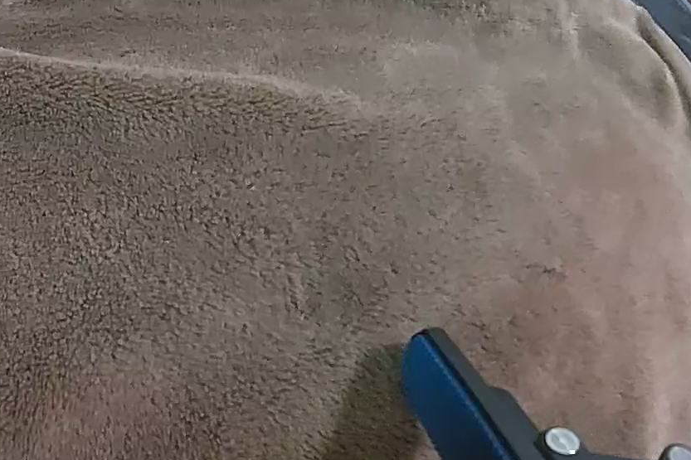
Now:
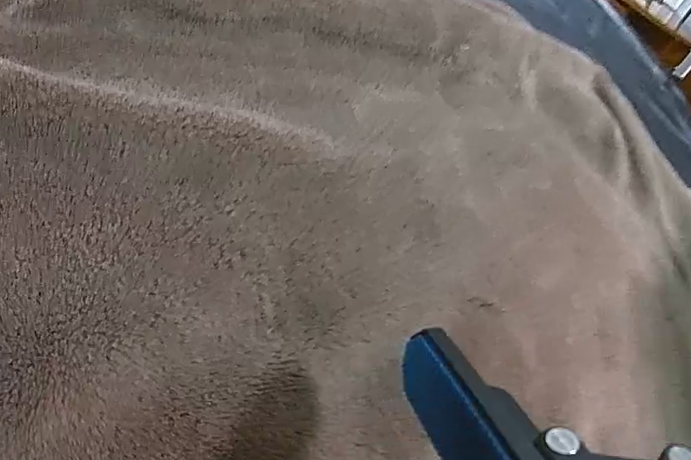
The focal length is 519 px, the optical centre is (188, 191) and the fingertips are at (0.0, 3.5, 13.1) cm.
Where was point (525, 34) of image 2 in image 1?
out of view
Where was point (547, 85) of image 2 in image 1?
[588, 29]
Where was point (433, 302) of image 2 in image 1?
[487, 272]
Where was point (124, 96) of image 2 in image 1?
[125, 70]
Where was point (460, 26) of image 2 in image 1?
out of view
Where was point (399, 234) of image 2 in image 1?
[443, 197]
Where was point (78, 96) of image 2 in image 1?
[74, 75]
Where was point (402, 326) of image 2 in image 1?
[453, 300]
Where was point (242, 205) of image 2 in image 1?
[263, 177]
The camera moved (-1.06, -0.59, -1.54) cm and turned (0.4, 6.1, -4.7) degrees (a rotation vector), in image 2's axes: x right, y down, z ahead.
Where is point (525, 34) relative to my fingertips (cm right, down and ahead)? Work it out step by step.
In image 1: out of view, so can't triangulate
Depth by eye: about 22.8 cm
Right of the camera: about 18.3 cm
Down from the camera: about -8.5 cm
Offset = (right, down, depth) - fingertips = (18.3, -8.5, 22.8) - (0.0, 3.5, 13.1) = (18.3, -12.0, 9.7) cm
Would the fingertips close on that exact spot? no
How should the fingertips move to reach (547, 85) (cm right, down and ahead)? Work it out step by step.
In image 1: (588, 29)
Lens distortion: too large to triangulate
Depth by eye: about 22.9 cm
Right of the camera: about 19.6 cm
Down from the camera: about -5.8 cm
Offset = (right, down, depth) - fingertips = (19.6, -5.8, 22.9) - (0.0, 3.5, 13.1) = (19.6, -9.3, 9.8) cm
Would the fingertips close on that exact spot? no
